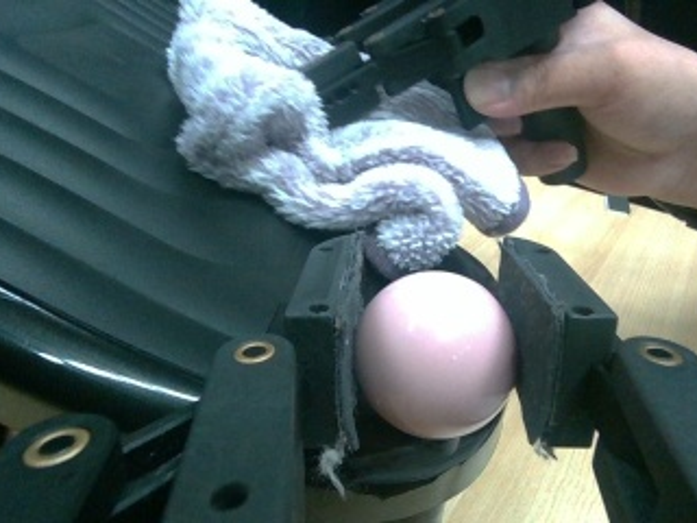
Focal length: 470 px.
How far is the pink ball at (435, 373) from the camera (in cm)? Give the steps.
Physical span ≈ 3.2 cm
Endpoints: (435, 271), (435, 439)
Span in pixels = 439 - 271 = 168 px
Depth = focal length * physical span / span in pixels = 470 * 3.2 / 168 = 9.0 cm
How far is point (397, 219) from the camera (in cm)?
16.2
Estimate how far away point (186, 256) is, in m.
0.13
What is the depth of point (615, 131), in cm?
19.6
